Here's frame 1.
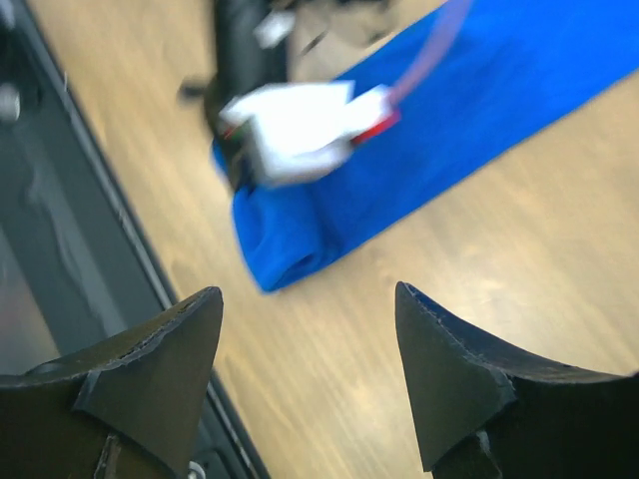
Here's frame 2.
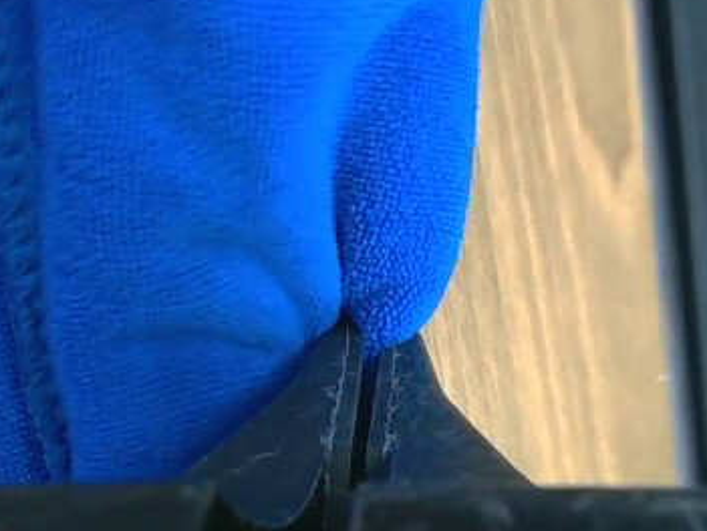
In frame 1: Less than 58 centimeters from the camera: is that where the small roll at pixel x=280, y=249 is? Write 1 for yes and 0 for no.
1
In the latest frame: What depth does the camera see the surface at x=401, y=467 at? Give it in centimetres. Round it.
8
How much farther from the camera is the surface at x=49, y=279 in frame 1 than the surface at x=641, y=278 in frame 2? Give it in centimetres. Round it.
19
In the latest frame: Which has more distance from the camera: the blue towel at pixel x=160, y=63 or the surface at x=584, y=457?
surface at x=584, y=457
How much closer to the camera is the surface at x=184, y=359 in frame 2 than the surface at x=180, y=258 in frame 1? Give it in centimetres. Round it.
27
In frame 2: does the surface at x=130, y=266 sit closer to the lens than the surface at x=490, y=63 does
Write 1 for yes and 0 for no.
1
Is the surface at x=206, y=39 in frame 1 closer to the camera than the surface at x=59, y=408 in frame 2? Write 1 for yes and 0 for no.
0
